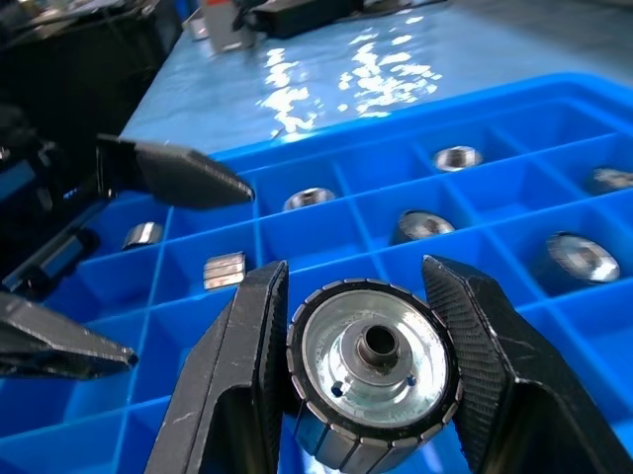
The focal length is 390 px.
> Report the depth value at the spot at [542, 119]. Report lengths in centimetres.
Around 25.4 cm
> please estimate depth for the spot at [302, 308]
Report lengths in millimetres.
Around 83 mm
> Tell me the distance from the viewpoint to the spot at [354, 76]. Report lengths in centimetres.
Around 49.6 cm
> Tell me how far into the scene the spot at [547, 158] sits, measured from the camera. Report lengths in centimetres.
Around 22.3 cm
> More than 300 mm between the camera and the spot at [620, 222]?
Nope
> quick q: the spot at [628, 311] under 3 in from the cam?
Nope
